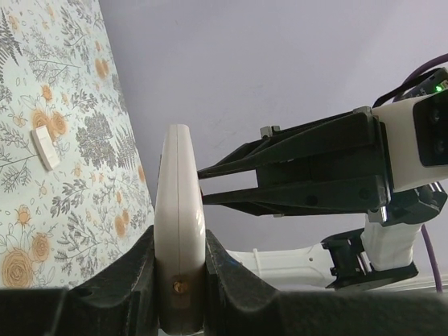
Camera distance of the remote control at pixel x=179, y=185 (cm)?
Around 11.4 centimetres.

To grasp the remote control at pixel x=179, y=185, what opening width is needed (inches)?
It's about 0.6 inches across.

